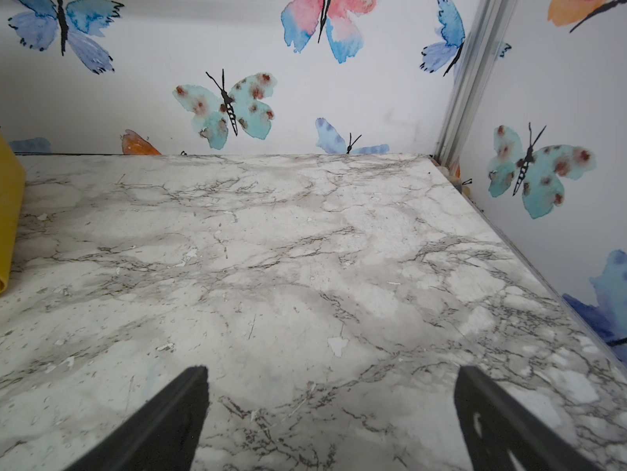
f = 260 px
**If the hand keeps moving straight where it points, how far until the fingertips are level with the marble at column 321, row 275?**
14.4 centimeters

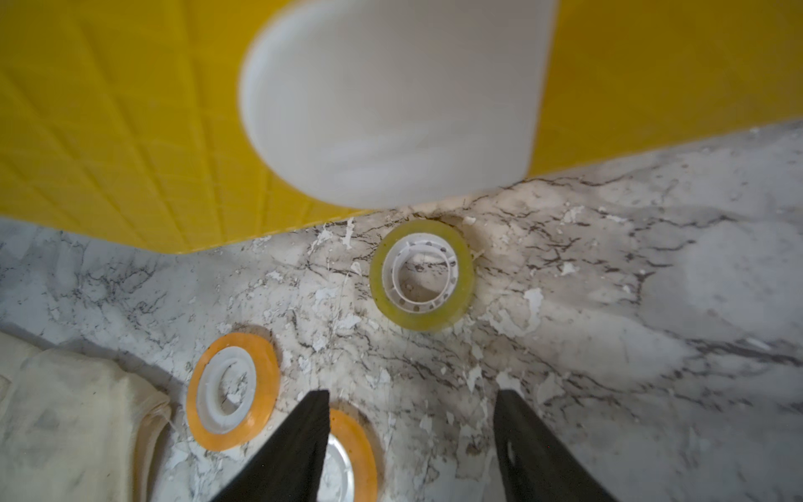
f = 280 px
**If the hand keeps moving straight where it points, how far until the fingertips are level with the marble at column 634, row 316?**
2.8 centimeters

